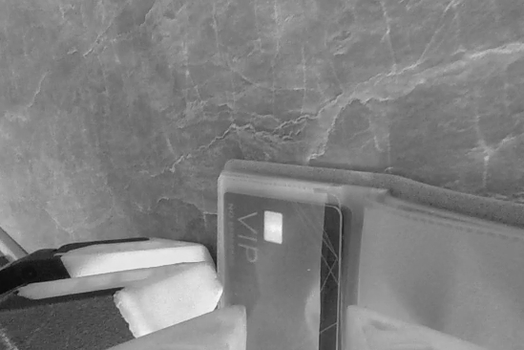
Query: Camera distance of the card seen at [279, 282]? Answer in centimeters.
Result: 13.3 centimetres
